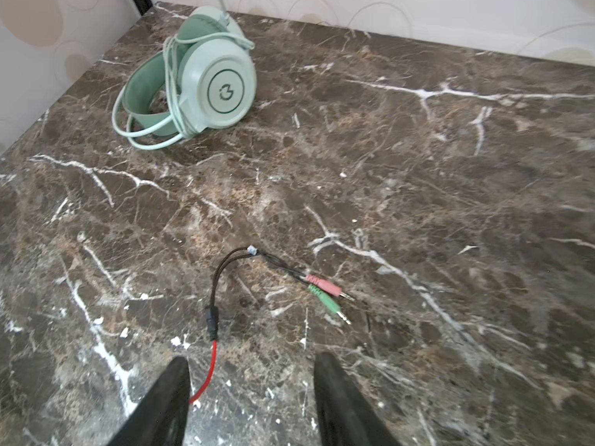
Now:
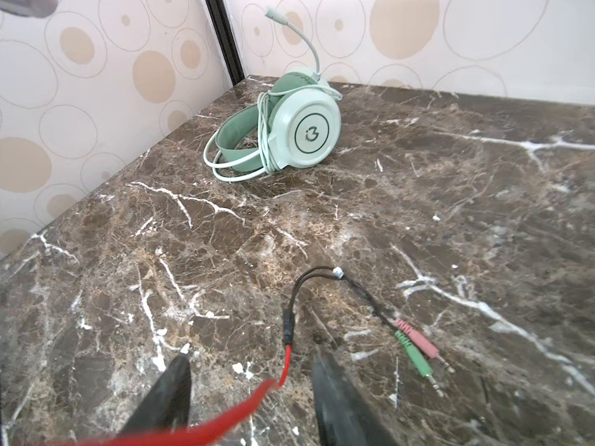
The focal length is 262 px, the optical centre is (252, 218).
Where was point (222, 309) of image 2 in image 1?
[156, 289]
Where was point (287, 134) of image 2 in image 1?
[198, 95]
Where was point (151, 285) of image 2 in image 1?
[79, 275]
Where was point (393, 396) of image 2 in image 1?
[303, 340]
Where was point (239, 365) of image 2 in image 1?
[177, 338]
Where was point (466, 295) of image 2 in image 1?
[361, 246]
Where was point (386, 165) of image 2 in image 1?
[303, 120]
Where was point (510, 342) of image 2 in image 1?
[389, 281]
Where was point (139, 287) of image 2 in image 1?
[66, 279]
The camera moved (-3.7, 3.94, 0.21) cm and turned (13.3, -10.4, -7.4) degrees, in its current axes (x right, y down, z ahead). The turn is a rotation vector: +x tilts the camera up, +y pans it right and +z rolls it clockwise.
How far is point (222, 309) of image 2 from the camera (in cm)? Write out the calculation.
Same point in image 1: (156, 289)
Lens distortion: small, but non-square pixels can throw off triangulation
Estimated depth ≈ 29.0 cm
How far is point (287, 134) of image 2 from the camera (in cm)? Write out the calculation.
Same point in image 1: (198, 95)
Lens distortion: small, but non-square pixels can throw off triangulation
Estimated depth ≈ 34.5 cm
